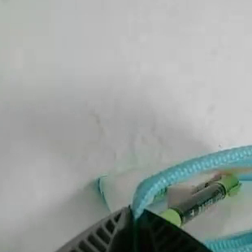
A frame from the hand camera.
(1) 200 millimetres: is pixel (x=4, y=33) farther than that from the camera?
Solution: yes
(2) Find the depth of pixel (x=45, y=190). Give it in mm.
Solution: 326 millimetres
(3) What's the camera depth reading for pixel (x=29, y=154) in mm?
Solution: 340 millimetres
(4) Give me the range from the camera to pixel (x=5, y=157). Give it in mm.
Solution: 337 millimetres
(5) Give me the range from the camera to pixel (x=19, y=128). Give it in mm.
Solution: 350 millimetres
(6) Does pixel (x=131, y=118) lie beyond 300 millimetres of the camera?
Solution: yes
